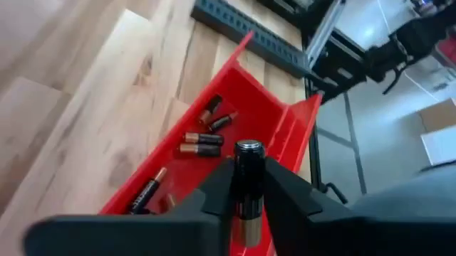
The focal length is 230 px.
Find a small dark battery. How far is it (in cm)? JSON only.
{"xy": [192, 137], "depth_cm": 25.6}
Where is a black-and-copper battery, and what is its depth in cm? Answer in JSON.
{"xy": [212, 105], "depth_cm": 28.7}
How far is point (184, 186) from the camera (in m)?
0.237
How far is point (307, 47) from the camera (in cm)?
48.8
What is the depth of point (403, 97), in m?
2.920
